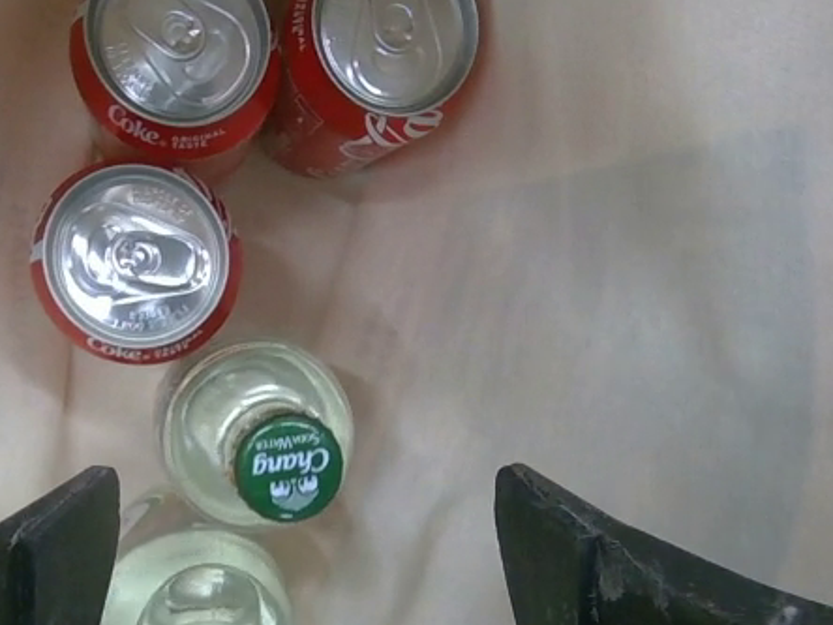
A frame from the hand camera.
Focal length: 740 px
- Please work out how wide the beverage can at (136,263) is.
- To fit around the beverage can at (136,263), the fingers should spread 0.062 m.
- what is distance of the green bottle cap at (289,464) to the camera
- The distance from the camera to the green bottle cap at (289,464) is 0.178 m.
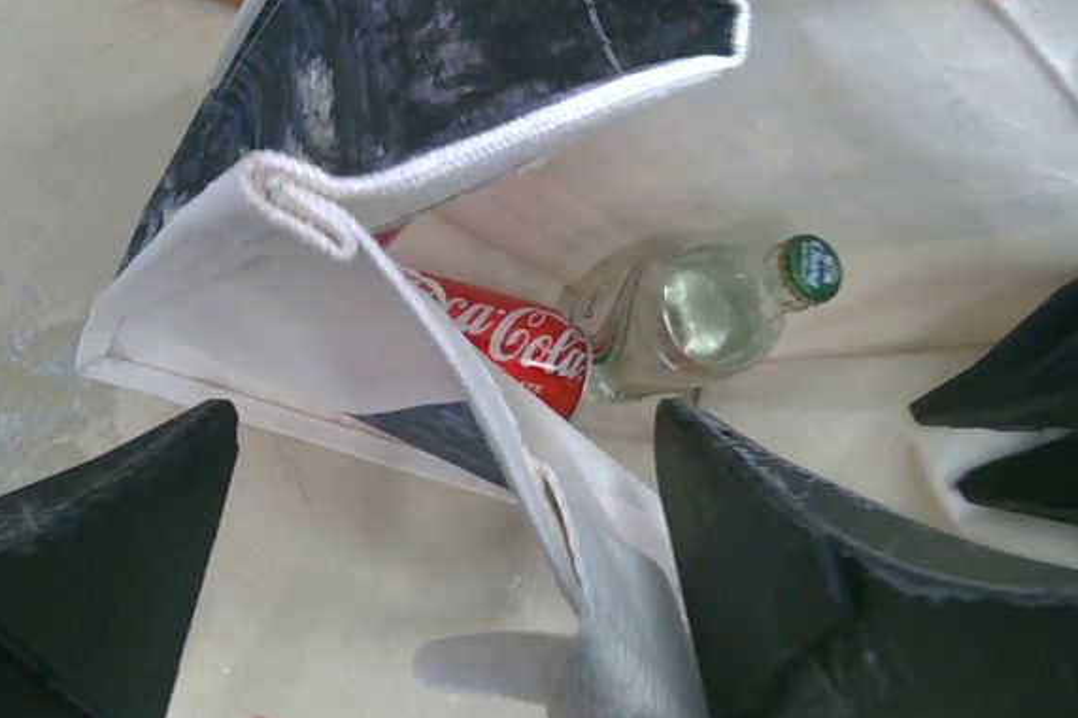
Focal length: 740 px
- Please work out how wide the green cap is.
- To fit around the green cap, the fingers should spread 0.023 m.
- what is distance of the green cap to the camera
- The distance from the camera to the green cap is 0.279 m.
